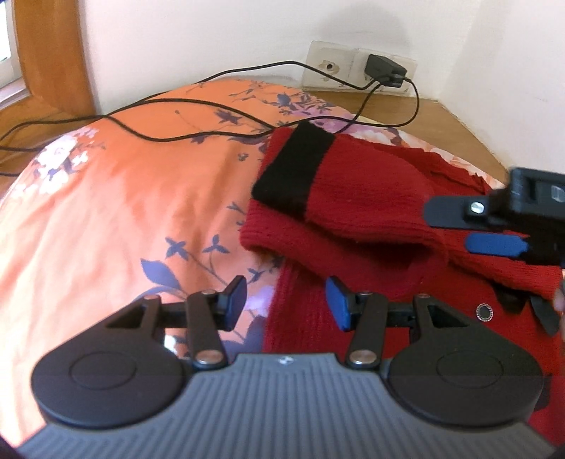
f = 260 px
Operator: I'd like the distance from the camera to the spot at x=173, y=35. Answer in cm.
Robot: 25.9 centimeters
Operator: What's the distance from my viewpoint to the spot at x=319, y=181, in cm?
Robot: 20.3 centimeters
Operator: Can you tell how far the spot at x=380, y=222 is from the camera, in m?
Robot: 0.179 meters
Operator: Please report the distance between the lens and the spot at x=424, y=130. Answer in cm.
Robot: 43.4 centimeters
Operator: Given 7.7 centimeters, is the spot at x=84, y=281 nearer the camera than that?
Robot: no
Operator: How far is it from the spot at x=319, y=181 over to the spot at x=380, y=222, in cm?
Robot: 5.7 centimeters
